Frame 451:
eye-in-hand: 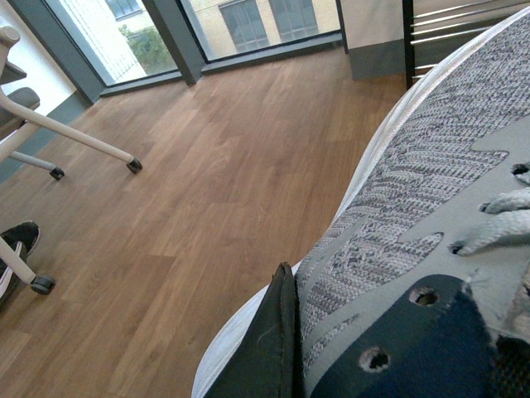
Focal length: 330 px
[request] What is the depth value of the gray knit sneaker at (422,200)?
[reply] about 83 millimeters
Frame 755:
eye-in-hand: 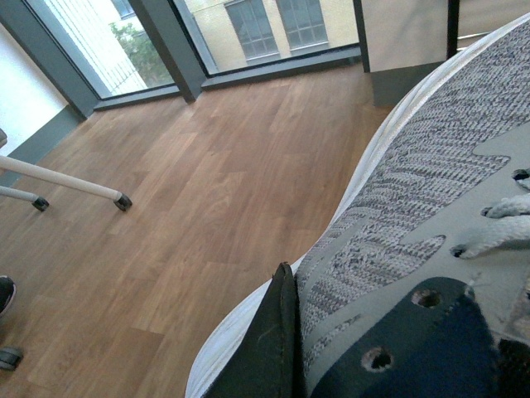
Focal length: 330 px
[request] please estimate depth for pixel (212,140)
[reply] about 1318 millimeters
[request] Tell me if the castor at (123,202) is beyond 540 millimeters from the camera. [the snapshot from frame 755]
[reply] yep
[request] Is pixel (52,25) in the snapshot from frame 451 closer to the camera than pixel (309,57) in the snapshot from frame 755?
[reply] nope
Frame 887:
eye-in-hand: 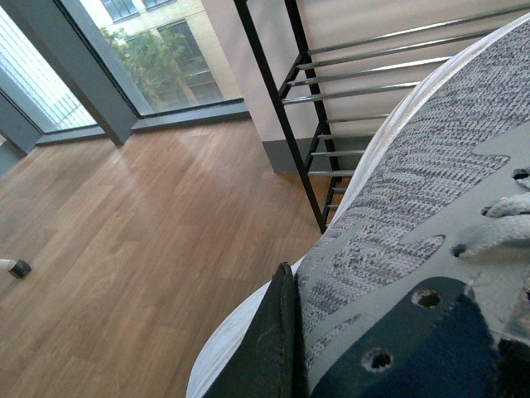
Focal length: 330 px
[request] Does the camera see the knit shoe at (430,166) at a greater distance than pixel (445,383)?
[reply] yep
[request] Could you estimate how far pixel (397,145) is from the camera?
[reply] about 121 millimeters
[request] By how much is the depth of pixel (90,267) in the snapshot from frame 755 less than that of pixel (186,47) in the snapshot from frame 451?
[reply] 526 millimeters
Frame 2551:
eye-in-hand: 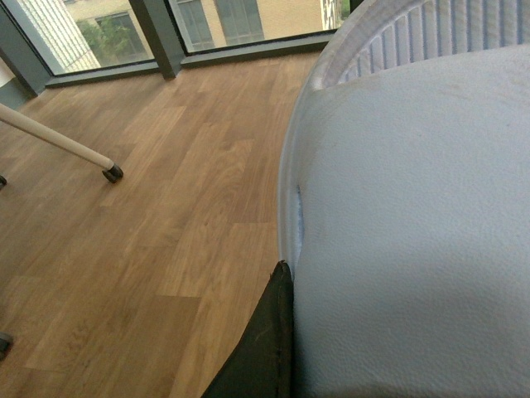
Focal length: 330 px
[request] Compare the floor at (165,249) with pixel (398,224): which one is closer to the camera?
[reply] pixel (398,224)
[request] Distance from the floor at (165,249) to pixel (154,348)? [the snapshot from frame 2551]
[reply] about 233 millimeters
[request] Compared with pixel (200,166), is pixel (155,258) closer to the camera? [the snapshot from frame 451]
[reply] yep
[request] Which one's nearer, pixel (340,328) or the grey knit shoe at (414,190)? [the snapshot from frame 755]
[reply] pixel (340,328)
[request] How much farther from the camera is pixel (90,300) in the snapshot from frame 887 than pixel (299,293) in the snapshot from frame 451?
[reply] 836 millimeters
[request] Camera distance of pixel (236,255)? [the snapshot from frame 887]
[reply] about 840 millimeters
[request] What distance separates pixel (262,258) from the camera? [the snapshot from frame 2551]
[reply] about 682 millimeters
